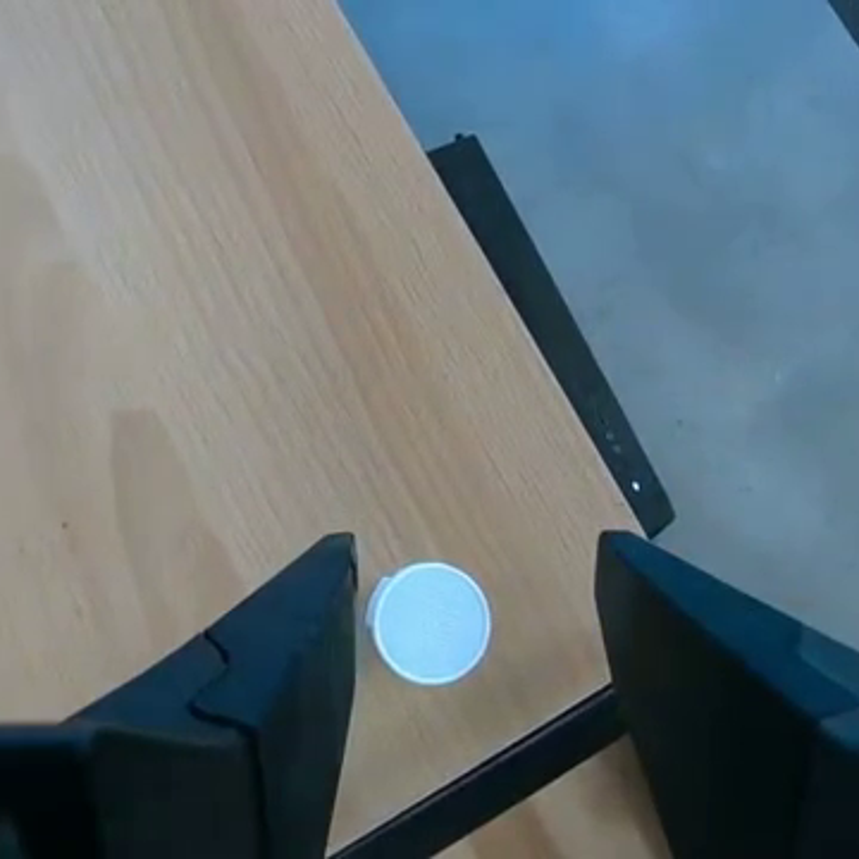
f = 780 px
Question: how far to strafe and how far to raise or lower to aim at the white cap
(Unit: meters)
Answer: left 0.008 m; down 0.041 m

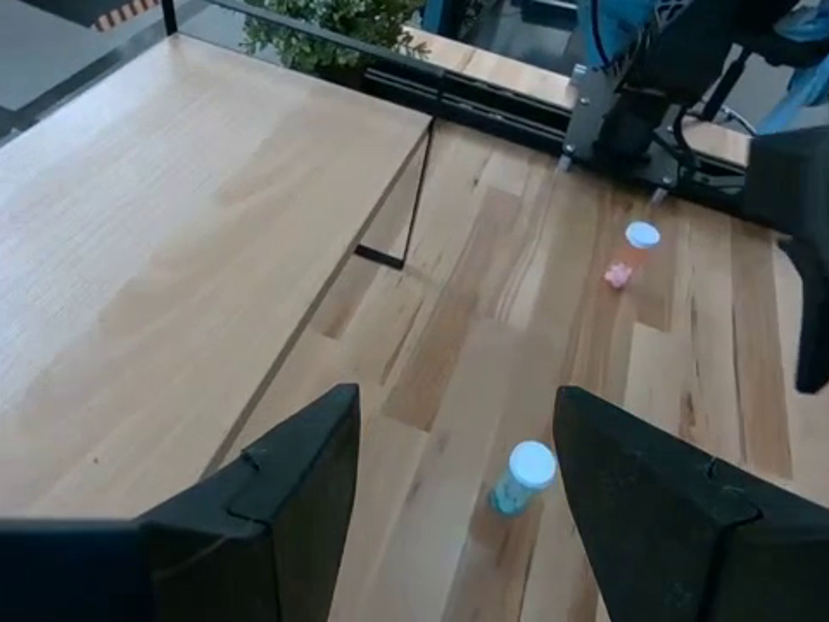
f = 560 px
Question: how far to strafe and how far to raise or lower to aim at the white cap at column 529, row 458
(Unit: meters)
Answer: right 0.055 m; down 0.133 m

